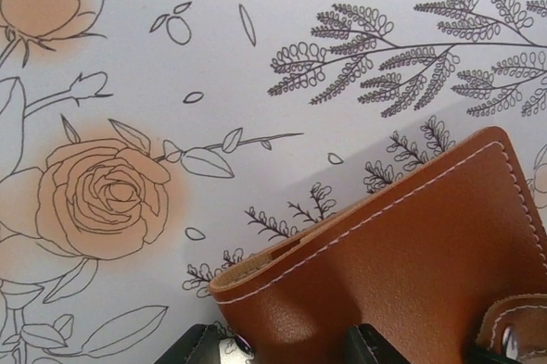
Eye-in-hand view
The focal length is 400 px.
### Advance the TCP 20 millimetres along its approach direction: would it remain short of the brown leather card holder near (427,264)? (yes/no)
No

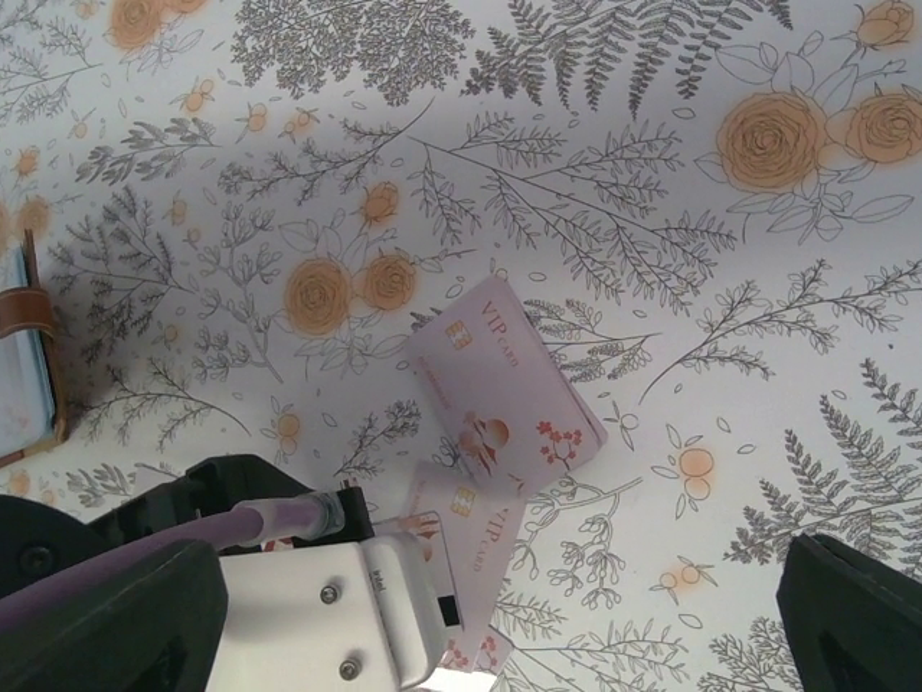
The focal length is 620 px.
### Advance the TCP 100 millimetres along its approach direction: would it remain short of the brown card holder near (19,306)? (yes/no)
Yes

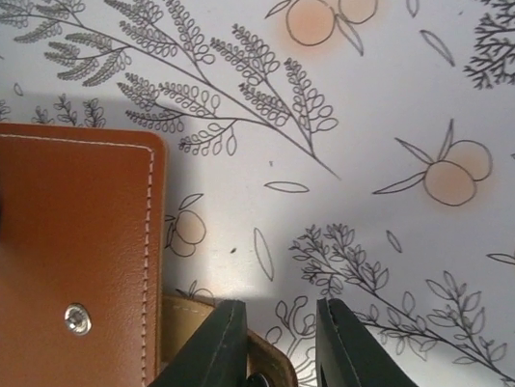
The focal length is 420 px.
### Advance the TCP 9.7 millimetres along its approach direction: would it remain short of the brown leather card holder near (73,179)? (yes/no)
Yes

